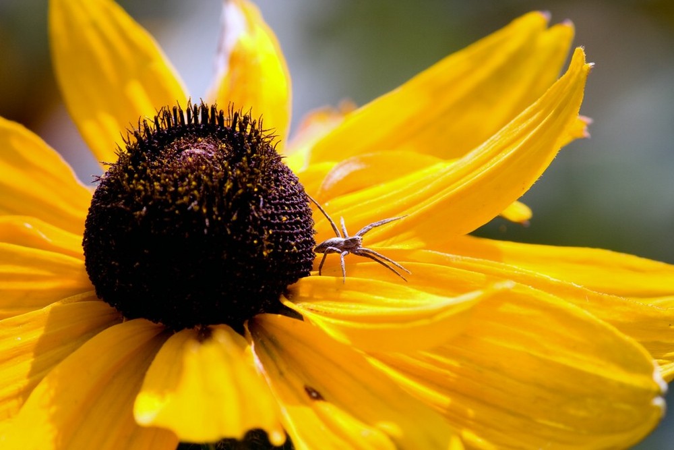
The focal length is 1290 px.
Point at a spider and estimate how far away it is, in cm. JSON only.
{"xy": [352, 245], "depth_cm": 10.4}
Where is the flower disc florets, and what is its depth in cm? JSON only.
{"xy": [198, 222], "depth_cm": 9.9}
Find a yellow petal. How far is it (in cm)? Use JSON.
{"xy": [470, 174], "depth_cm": 10.3}
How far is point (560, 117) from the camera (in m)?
0.099
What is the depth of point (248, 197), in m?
0.101
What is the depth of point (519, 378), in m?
0.093
